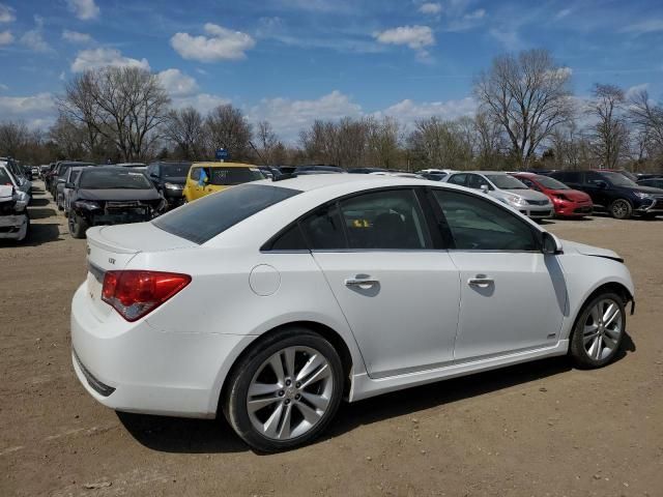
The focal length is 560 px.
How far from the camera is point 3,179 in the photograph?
13.6m

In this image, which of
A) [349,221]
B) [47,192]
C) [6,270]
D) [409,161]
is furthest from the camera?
[409,161]

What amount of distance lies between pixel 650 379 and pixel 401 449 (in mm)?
2459

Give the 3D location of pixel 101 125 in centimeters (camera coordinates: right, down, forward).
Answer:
(-3276, -1745, 7919)

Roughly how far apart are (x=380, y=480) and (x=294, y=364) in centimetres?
78

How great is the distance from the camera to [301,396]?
3.23 metres

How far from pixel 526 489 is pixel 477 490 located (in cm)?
26

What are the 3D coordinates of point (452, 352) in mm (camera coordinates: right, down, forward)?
(813, 701, 3752)

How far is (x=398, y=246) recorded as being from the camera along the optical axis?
361 centimetres

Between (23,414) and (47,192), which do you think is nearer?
(23,414)

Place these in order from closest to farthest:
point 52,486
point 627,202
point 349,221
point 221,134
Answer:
1. point 52,486
2. point 349,221
3. point 627,202
4. point 221,134

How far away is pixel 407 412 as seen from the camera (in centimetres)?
381

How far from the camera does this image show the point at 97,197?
11234 mm

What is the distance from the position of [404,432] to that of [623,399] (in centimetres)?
177

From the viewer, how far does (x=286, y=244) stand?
3.24 metres

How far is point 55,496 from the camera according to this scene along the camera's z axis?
2771 millimetres

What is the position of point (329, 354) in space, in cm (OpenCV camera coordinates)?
(-1, 62, 325)

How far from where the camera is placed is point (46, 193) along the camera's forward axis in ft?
108

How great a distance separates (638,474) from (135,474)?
9.07 feet

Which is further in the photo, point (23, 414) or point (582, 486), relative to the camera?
point (23, 414)

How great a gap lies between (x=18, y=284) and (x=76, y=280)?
2.26ft

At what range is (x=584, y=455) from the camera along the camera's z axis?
329 cm
